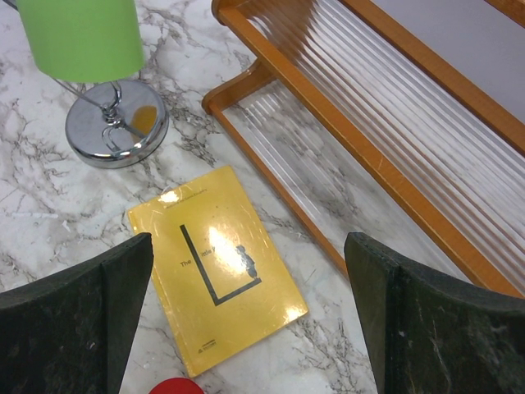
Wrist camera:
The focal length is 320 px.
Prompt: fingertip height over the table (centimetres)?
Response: around 25.8 centimetres

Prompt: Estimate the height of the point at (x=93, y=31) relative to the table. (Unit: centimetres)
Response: around 22.5 centimetres

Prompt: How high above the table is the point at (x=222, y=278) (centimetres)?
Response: around 1.5 centimetres

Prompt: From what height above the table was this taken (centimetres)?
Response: around 40.2 centimetres

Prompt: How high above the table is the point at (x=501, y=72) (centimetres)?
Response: around 9.5 centimetres

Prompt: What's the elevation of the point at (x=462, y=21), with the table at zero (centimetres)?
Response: around 9.0 centimetres

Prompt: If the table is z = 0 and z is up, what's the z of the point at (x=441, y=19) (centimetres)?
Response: around 8.3 centimetres

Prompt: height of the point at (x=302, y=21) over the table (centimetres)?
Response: around 8.4 centimetres

